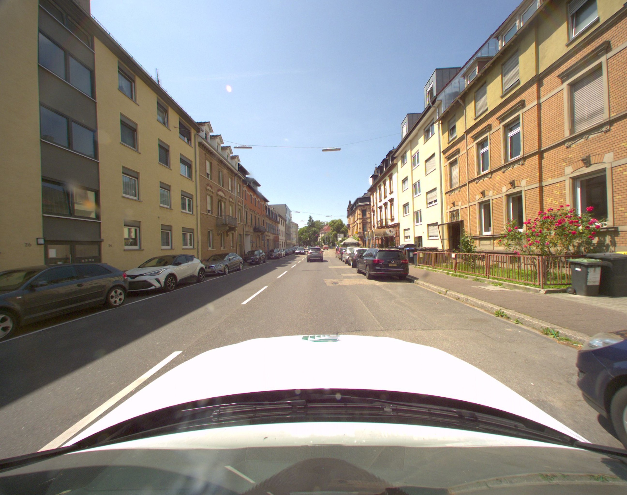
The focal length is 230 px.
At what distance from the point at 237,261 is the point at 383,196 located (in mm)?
23769

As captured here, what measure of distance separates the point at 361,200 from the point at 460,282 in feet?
160

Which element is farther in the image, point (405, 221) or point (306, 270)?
point (405, 221)

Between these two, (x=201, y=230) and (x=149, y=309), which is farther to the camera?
(x=201, y=230)

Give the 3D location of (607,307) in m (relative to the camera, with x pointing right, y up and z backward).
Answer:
(6.05, -1.26, -4.91)

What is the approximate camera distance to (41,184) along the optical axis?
8.64 m

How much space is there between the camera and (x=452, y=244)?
54.3ft

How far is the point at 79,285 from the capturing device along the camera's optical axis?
6021 mm

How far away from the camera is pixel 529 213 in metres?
10.1

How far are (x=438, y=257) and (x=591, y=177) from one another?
5930mm

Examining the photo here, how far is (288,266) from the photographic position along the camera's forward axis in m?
19.9

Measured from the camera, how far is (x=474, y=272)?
406 inches

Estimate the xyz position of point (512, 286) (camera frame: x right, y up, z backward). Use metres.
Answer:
(6.09, -1.24, -7.36)

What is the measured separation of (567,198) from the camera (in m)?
8.62

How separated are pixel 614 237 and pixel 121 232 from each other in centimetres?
1996

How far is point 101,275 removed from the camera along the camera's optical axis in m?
6.69

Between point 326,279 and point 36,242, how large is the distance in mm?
10988

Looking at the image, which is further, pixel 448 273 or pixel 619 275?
pixel 448 273

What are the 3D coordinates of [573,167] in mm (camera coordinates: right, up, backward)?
(9139, 2782, -8385)

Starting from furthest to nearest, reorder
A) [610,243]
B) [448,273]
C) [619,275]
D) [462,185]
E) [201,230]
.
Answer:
[201,230], [462,185], [448,273], [610,243], [619,275]

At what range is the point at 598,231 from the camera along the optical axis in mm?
7669

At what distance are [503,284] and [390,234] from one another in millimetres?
20975

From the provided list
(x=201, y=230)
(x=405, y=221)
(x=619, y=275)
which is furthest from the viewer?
(x=405, y=221)
